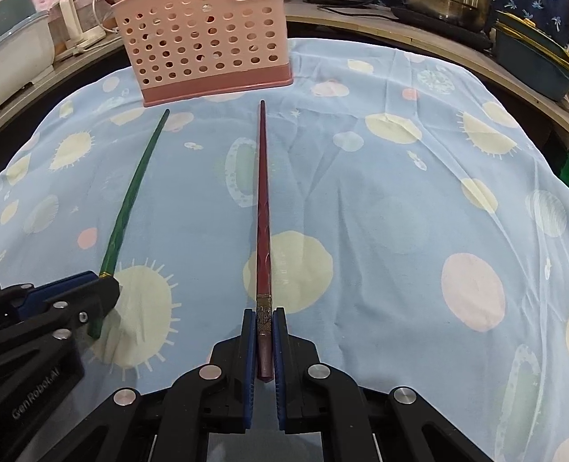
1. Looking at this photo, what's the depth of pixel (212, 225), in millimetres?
Pixel (212, 225) sits about 163 millimetres away.
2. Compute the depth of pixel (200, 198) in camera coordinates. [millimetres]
Approximately 177 millimetres.
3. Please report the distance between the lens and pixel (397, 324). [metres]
That's 0.119 metres.
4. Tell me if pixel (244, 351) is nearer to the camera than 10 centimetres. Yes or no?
yes
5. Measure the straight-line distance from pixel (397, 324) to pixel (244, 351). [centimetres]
Around 7.6 centimetres.
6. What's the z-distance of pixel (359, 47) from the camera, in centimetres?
That's 31.7 centimetres.
